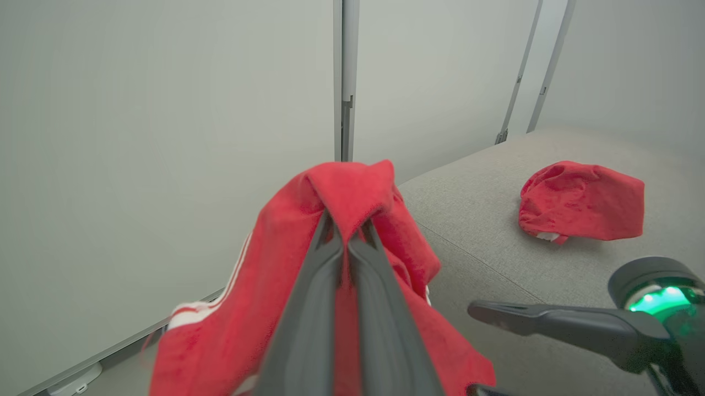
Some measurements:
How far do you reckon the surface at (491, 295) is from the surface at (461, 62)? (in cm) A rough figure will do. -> approx. 87 cm
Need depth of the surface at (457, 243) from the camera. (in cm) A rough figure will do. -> approx. 46 cm
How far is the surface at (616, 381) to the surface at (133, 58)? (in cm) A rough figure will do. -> approx. 79 cm
